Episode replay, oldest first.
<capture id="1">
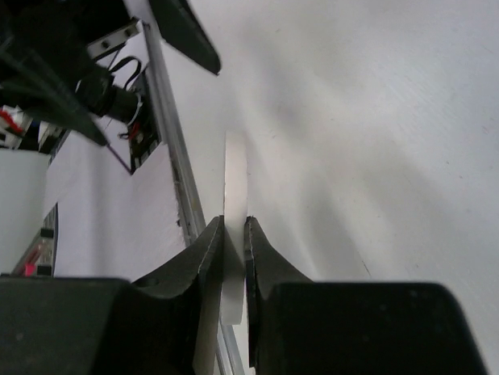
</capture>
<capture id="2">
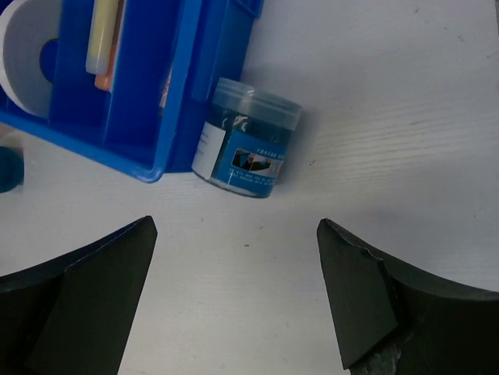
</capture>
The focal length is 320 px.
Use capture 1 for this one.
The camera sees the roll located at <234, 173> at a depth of 14.3 cm.
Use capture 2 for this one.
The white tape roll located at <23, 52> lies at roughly 26.7 cm from the camera.
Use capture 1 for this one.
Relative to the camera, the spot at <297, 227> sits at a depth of 29.8 cm.
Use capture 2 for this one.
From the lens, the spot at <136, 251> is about 12.6 cm away.
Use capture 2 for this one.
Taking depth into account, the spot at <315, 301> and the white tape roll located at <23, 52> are 32.1 cm apart.
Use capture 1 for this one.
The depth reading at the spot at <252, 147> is 37.0 cm.
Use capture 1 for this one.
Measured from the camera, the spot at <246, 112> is 39.5 cm away.
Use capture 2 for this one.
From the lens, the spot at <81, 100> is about 32.4 cm away.
